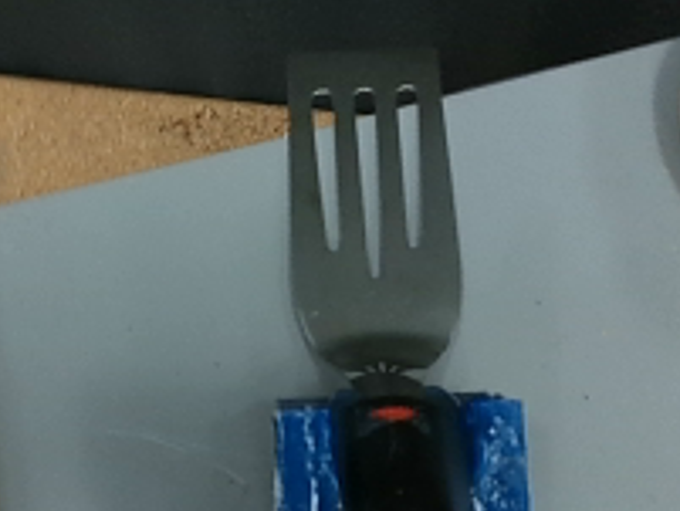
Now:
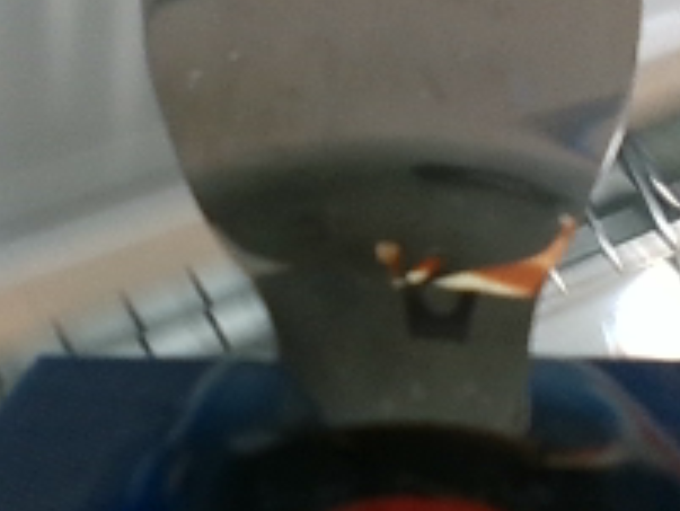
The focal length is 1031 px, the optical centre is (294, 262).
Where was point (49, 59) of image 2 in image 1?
out of view
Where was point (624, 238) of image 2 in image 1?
out of view
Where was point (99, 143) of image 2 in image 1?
out of view
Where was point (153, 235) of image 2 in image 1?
out of view
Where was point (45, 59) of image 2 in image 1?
out of view
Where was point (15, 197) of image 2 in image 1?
out of view
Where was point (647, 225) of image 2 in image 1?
out of view
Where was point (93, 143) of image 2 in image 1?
out of view
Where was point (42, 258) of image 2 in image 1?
out of view
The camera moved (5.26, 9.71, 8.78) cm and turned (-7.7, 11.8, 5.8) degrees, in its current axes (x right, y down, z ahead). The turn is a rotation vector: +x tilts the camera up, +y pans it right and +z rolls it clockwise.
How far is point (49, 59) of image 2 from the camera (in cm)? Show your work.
In image 1: out of view, so can't triangulate
Depth ~ 15.4 cm
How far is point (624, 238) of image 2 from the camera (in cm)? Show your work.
In image 1: out of view, so can't triangulate
Depth ~ 33.5 cm
